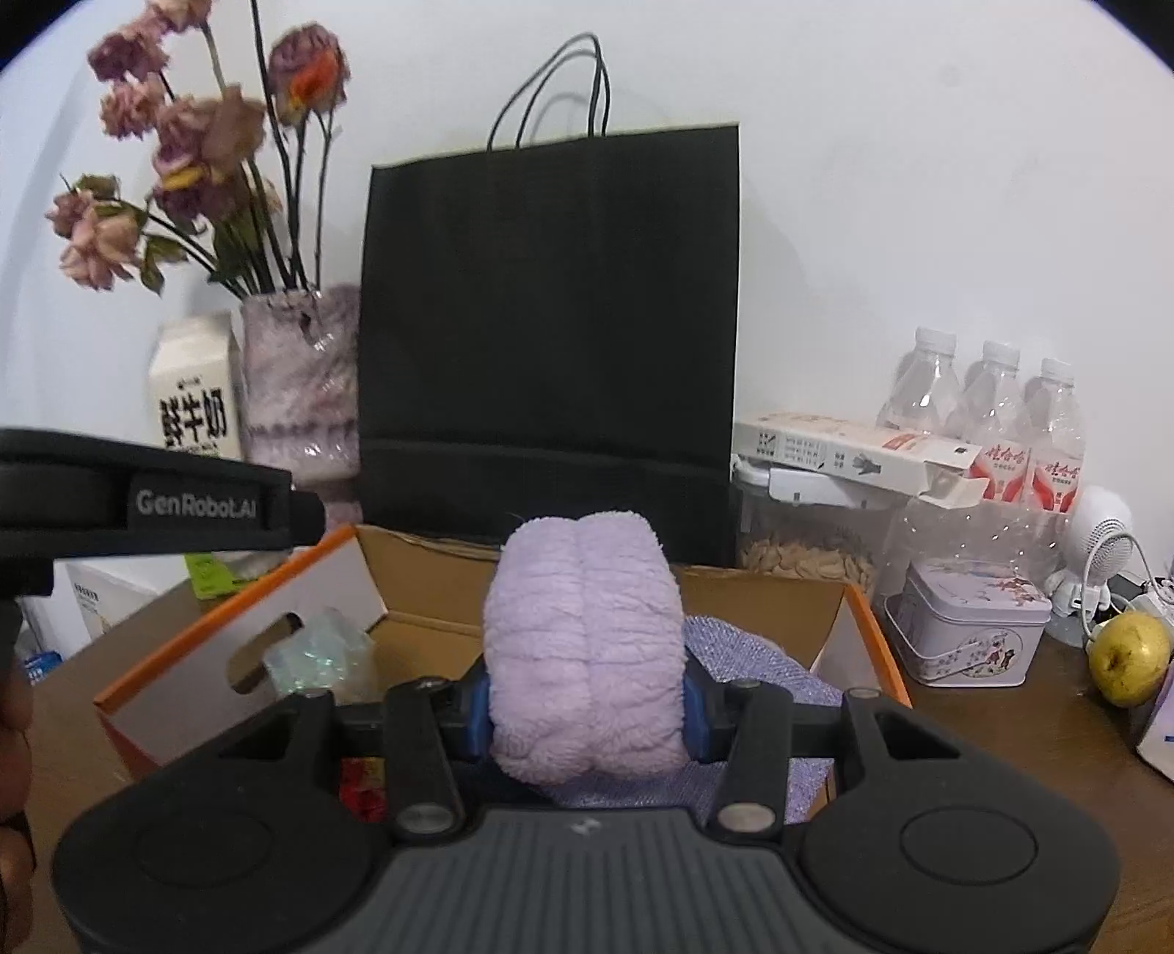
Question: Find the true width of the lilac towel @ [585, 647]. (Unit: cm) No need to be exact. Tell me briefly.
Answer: In reality, the lilac towel @ [585, 647] is 4 cm wide.

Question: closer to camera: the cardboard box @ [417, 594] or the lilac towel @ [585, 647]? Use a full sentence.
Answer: Of the two, the cardboard box @ [417, 594] and the lilac towel @ [585, 647], the one nearest the camera is the lilac towel.

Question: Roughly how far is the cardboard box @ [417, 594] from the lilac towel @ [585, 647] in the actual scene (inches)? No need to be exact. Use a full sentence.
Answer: The lilac towel @ [585, 647] lies at a distance from the cardboard box @ [417, 594] of about 11 in.

